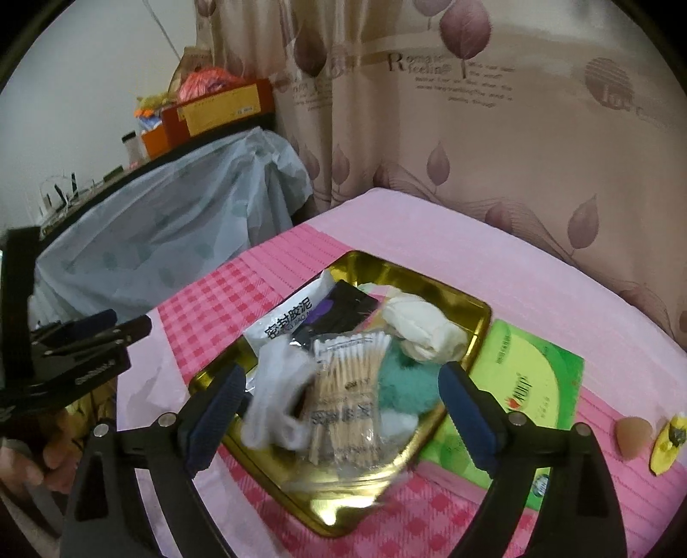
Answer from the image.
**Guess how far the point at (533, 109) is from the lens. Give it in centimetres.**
23.8 cm

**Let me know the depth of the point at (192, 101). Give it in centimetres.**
51.4 cm

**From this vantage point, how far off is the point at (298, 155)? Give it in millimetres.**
774 mm

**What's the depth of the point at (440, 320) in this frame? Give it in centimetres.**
18.5 cm

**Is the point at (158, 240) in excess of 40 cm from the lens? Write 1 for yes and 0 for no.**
1

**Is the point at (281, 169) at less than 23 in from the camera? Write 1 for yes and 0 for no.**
0

